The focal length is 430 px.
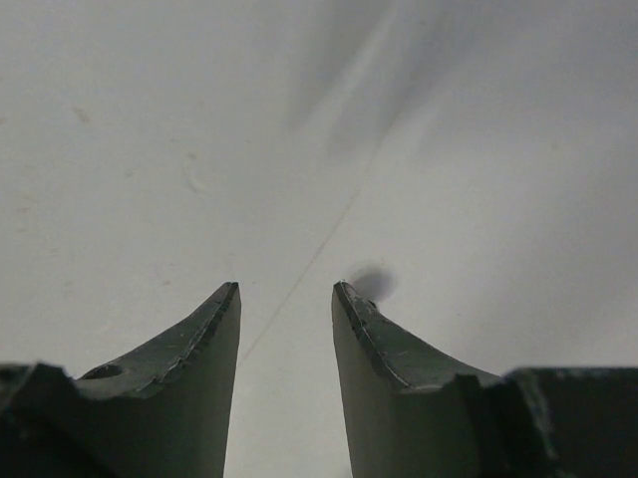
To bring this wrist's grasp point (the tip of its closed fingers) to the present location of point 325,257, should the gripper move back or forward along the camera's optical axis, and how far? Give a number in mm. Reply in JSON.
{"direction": "forward", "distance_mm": 55}

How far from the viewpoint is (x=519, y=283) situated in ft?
0.690

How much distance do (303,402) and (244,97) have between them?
0.162m

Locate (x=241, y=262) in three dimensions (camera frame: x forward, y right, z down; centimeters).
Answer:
(20.4, -3.7, 1.1)

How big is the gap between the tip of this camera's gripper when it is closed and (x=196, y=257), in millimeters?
72

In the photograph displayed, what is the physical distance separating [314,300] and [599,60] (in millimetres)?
155

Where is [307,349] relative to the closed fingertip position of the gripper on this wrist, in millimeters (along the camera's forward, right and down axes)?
(74, 5, 39)

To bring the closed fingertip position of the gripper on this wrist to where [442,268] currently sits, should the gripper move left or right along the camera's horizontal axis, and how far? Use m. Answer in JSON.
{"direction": "right", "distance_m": 0.069}

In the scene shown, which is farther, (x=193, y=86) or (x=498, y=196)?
(x=498, y=196)

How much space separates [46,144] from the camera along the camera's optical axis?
7.12 inches

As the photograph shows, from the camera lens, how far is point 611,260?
0.207 metres

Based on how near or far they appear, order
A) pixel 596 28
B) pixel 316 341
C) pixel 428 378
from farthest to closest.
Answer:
pixel 316 341 > pixel 596 28 > pixel 428 378

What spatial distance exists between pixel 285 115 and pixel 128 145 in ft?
0.231

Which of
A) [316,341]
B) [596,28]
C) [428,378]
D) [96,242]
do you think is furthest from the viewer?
[316,341]

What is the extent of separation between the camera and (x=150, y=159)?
184 millimetres

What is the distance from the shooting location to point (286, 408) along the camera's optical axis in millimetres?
237

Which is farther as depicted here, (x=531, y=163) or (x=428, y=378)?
(x=531, y=163)

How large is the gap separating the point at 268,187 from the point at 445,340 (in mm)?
118

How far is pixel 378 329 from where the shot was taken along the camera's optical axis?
0.101 m

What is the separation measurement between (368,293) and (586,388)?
17.6 cm

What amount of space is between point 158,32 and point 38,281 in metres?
0.136

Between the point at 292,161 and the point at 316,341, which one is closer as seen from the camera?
the point at 292,161

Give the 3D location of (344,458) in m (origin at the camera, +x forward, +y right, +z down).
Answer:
(0.252, 0.015, 0.129)

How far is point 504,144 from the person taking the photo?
0.186m

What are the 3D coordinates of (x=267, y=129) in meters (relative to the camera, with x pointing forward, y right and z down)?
(0.181, -0.022, -0.046)

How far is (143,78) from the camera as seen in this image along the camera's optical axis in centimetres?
17.2

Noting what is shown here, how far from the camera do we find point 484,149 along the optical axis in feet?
0.612
